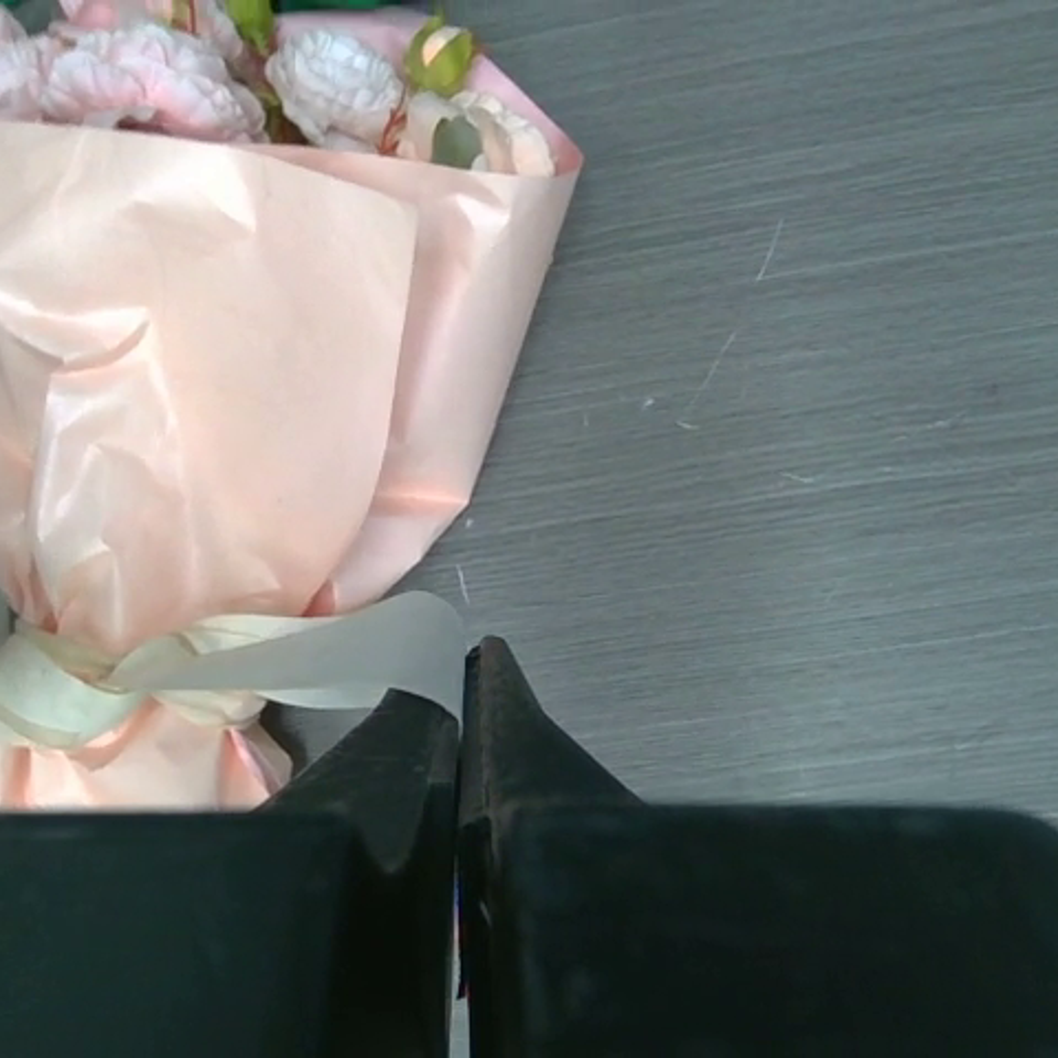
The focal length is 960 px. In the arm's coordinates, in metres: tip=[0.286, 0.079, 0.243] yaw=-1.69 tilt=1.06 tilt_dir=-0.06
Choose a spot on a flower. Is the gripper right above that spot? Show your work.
Flower: at (336, 82)
Where the gripper would land: (536, 694)
Offset right in the picture ≈ -0.064 m
Offset up in the picture ≈ 0.219 m
Picture right, in the arm's axes = (cos(yaw), sin(yaw)) = (cos(-1.69), sin(-1.69)) = (-0.119, -0.993)
Picture up, in the arm's axes = (-sin(yaw), cos(yaw)) = (0.993, -0.119)
Move = offset right × picture right + offset up × picture up = -0.064 × (-0.119, -0.993) + 0.219 × (0.993, -0.119) = (0.225, 0.037) m
Goal = tip + move = (0.286, 0.079) + (0.225, 0.037) = (0.511, 0.116) m
Distance to move = √(0.225² + 0.037²) = 0.228 m
Lined up (within 0.02 m)? 0.228 ≥ 0.02, so no
